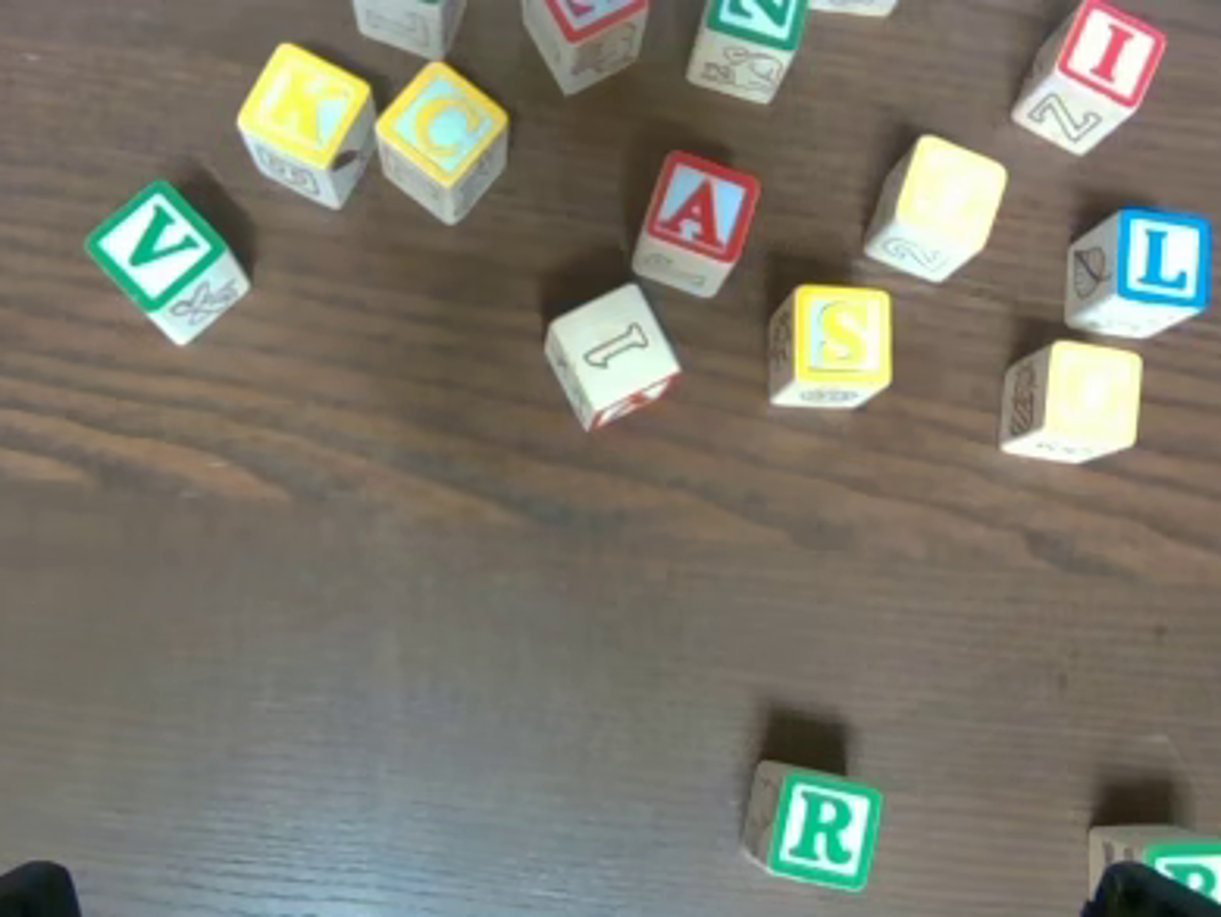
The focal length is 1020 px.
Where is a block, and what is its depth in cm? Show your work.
Position in the image: (305, 114)
Opposite edges: (281, 183), (338, 68)
Apparent span = sqrt((338 - 281)**2 + (183 - 68)**2) = 128 px
Real span ~ 3.8 cm
Depth = focal length * real span / apparent span = 1020 * 3.8 / 128 = 30.3 cm
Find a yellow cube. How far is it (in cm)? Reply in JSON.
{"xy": [1078, 380], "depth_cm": 31.1}
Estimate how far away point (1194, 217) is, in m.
0.320
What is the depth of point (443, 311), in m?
0.328
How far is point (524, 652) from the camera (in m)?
0.321
